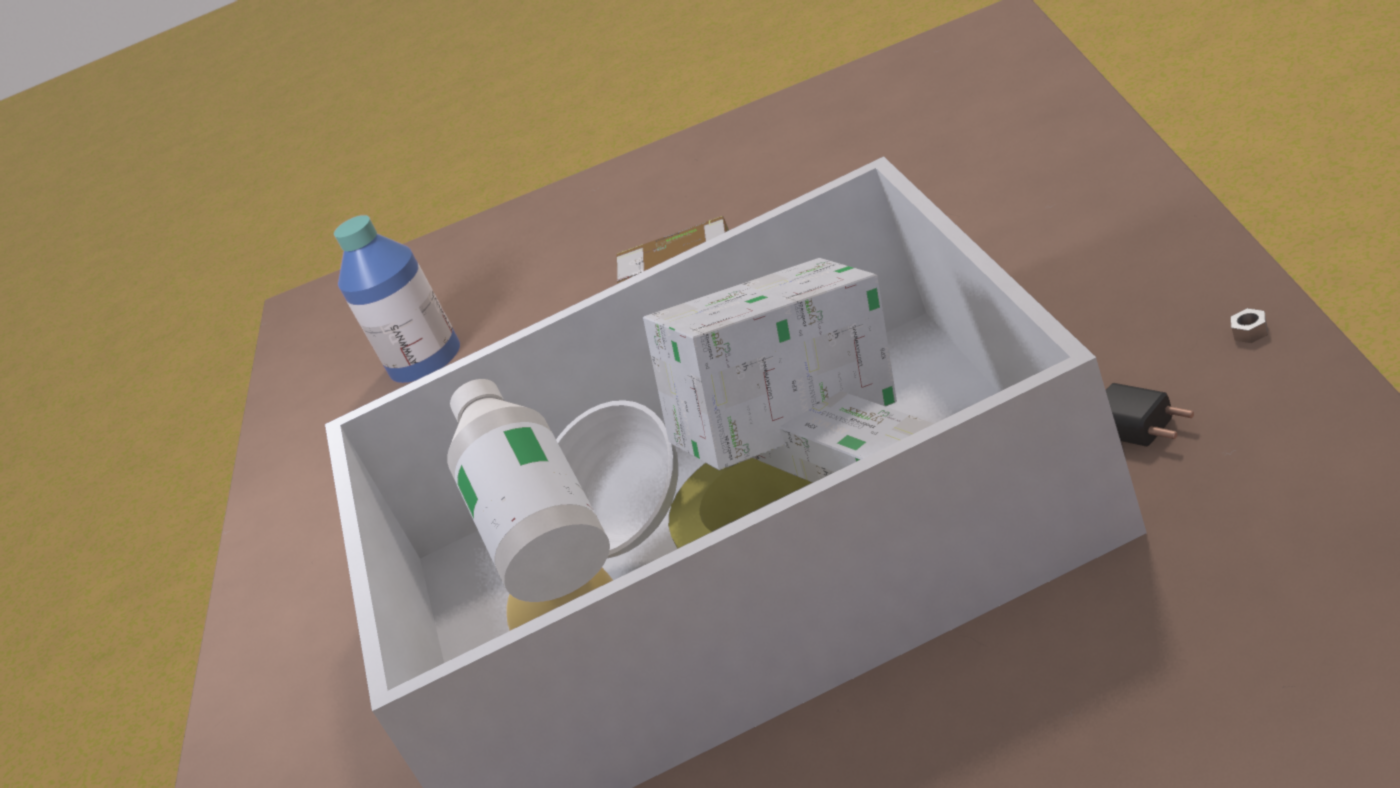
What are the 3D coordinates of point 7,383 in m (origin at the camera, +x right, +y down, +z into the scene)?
(-1.460, -0.022, 3.602)

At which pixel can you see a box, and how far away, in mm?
(767, 357), 951 mm

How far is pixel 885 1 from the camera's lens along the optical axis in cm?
354.7

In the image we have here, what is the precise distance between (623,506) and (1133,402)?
30.9 cm

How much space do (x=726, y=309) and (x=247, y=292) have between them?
2.743 metres

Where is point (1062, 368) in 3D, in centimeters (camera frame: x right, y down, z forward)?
(18.2, -1.3, 86.0)

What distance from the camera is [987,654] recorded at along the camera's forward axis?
89.0cm

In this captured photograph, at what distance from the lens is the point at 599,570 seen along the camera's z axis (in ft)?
3.126

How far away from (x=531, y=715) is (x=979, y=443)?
26.5 centimetres

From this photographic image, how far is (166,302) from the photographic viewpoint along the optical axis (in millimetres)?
3643

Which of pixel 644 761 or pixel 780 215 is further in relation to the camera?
pixel 780 215

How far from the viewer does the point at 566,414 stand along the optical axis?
1.127 meters

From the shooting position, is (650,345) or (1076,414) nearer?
(1076,414)

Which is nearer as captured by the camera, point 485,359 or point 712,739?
point 712,739

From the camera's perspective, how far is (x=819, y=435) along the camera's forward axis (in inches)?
37.30

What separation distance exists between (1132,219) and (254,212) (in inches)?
119.11

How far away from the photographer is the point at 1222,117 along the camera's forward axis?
8.825 ft

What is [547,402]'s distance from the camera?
1.119 metres
